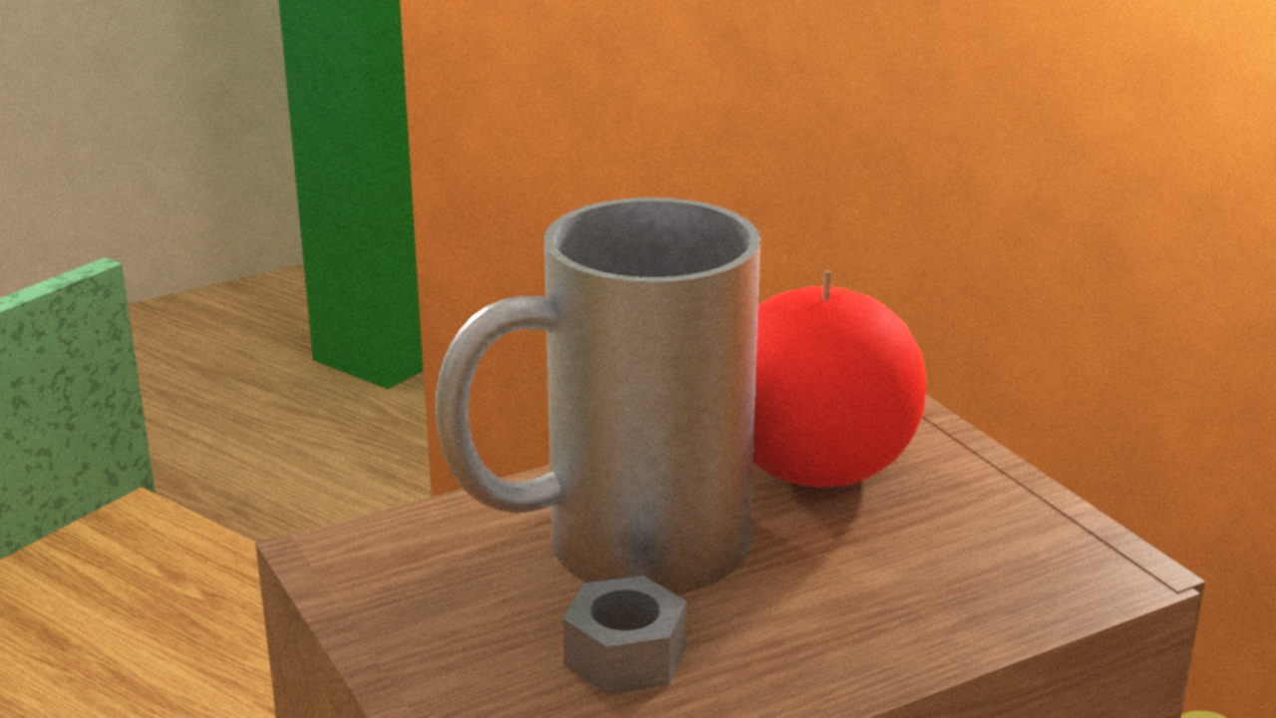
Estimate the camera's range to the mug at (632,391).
504 mm
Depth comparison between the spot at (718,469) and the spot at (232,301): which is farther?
the spot at (232,301)
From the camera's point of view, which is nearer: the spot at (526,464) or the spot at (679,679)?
the spot at (679,679)
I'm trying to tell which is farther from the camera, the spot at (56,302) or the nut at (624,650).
the spot at (56,302)
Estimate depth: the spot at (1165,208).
1129 mm
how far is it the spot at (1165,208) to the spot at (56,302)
781 mm
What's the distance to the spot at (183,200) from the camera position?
3300 mm
